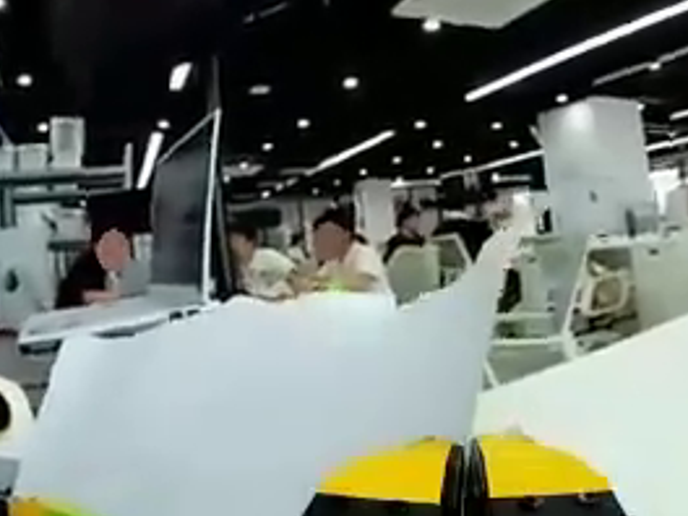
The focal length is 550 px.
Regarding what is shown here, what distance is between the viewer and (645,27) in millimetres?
3962

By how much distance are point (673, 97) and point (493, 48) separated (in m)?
2.131

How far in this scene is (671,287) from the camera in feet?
10.497

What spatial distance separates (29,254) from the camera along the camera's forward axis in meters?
3.859

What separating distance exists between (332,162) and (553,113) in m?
2.387

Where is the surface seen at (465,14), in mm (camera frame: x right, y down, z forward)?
(792, -1675, 3449)

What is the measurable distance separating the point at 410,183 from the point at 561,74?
1952 millimetres

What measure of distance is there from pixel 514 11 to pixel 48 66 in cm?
393.3

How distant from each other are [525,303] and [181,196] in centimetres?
381.4

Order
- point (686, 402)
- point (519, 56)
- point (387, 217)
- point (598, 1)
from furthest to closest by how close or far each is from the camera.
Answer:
point (387, 217) > point (519, 56) > point (598, 1) > point (686, 402)

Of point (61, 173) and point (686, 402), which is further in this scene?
point (61, 173)

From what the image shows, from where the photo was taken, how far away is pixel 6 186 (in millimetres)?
4262

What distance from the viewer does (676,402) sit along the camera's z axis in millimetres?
472

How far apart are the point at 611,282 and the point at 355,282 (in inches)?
70.62

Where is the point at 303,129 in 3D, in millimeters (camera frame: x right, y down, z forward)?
(-435, -1301, 5524)

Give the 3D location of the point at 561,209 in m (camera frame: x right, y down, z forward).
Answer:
(2.116, -0.454, 5.061)

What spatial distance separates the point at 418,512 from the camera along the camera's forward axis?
0.304 ft

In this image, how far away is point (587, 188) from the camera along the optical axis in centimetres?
482.7

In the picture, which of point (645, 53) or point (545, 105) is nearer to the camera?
point (645, 53)

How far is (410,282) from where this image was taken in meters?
2.888

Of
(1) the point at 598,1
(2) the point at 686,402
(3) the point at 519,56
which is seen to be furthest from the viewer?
(3) the point at 519,56

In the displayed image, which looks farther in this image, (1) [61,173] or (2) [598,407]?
(1) [61,173]

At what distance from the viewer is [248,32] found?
72.3cm
